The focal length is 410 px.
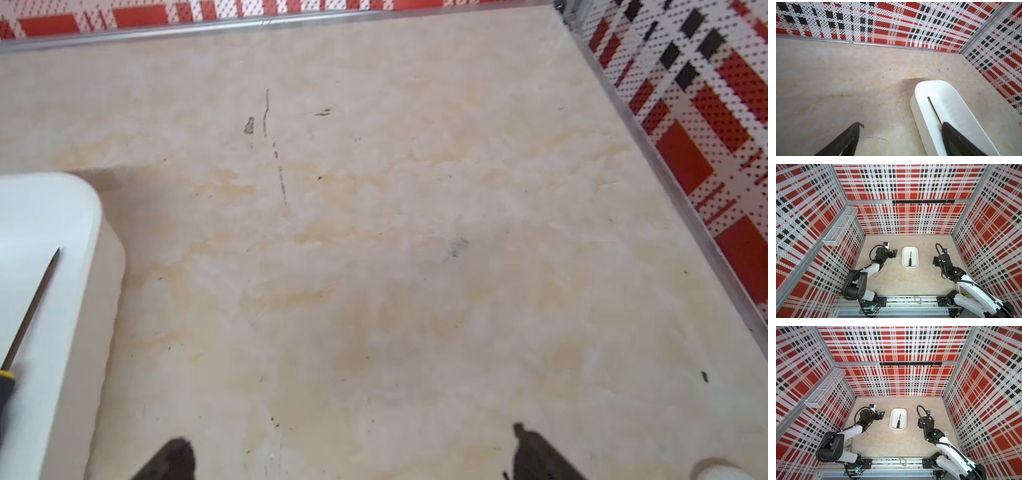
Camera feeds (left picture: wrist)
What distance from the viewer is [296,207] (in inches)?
14.28

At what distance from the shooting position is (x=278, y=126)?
16.36 inches

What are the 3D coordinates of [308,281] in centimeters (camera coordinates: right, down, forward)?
(-6.2, 3.1, 32.6)

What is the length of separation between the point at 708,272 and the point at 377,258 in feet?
0.874

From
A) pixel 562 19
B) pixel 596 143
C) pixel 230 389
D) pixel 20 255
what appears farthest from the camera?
pixel 562 19

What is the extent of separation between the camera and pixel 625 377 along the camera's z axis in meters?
0.307

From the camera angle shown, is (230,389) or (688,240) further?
(688,240)

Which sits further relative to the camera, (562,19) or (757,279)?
(562,19)

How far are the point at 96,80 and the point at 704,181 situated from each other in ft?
2.190

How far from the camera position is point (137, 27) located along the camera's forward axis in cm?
49.3

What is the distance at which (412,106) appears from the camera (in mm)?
439

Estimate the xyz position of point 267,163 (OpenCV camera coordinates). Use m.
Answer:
(-0.114, -0.069, 0.387)

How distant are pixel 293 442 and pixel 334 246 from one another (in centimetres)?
14.5

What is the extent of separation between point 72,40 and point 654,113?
70.3 cm

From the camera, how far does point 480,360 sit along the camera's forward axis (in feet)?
1.004

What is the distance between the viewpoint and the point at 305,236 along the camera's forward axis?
0.348 meters

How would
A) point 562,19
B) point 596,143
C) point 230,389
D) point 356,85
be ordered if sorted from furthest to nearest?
point 562,19
point 356,85
point 596,143
point 230,389

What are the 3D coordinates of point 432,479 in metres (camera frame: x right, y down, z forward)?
(0.030, 0.141, 0.262)

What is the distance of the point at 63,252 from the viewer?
1.037ft

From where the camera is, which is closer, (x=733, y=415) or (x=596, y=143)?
(x=733, y=415)

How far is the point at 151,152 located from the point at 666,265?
47.5cm

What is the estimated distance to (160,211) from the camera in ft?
1.153

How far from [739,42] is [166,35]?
60.8cm
